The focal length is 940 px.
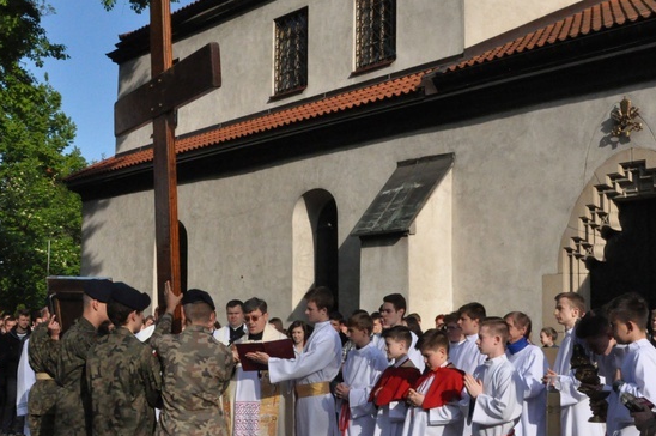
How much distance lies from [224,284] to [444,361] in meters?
13.2

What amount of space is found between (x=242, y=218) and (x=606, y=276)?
28.4ft

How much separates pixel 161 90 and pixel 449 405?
11.0 ft

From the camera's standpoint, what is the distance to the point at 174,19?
80.5 ft

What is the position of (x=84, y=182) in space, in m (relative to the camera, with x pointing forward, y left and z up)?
(24.98, 6.39, 0.92)

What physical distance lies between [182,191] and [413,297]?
334 inches

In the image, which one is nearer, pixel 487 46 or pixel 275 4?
pixel 487 46

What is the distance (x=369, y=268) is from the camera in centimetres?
1568

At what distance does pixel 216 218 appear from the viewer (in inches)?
819

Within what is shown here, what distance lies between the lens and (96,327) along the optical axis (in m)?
6.83

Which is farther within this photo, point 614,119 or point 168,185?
point 614,119

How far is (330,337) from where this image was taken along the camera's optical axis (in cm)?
901

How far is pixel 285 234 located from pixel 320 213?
31.9 inches

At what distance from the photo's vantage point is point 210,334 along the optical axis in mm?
6512

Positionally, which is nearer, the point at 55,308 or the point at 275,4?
the point at 55,308

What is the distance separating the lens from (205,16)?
2331cm

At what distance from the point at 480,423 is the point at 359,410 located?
1.74 m

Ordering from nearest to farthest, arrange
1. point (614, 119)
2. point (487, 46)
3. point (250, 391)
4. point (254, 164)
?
point (250, 391), point (614, 119), point (487, 46), point (254, 164)

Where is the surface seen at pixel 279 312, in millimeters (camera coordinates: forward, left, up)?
(18799, 966, -1874)

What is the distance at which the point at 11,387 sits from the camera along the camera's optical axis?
618 inches

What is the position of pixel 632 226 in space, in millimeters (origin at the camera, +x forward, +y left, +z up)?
(13490, -4399, -129)

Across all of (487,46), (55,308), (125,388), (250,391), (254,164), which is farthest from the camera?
(254,164)

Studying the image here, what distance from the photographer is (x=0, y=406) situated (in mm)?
15553
